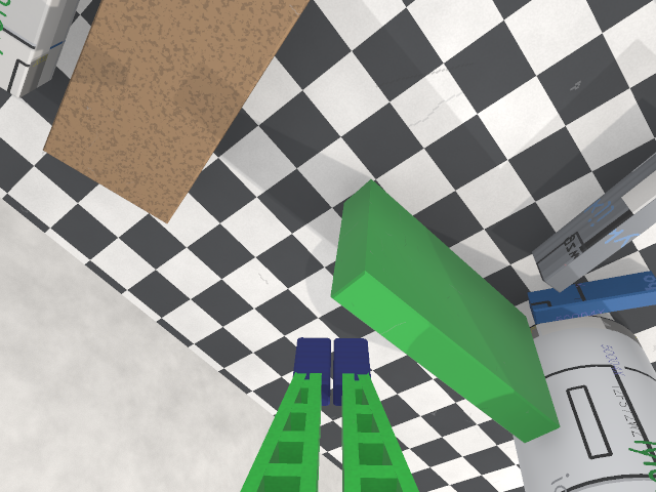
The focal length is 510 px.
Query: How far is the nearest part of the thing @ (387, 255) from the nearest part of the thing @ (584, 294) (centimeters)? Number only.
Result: 0.5
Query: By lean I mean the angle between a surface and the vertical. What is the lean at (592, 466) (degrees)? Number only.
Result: 0
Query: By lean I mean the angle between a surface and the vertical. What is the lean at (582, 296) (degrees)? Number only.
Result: 2
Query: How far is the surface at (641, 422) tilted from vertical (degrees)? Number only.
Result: 0
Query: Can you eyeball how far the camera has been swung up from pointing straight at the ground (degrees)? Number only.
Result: 36
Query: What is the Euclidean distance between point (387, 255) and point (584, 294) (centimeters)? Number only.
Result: 11.5
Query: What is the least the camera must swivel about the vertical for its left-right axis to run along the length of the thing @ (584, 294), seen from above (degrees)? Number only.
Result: 19
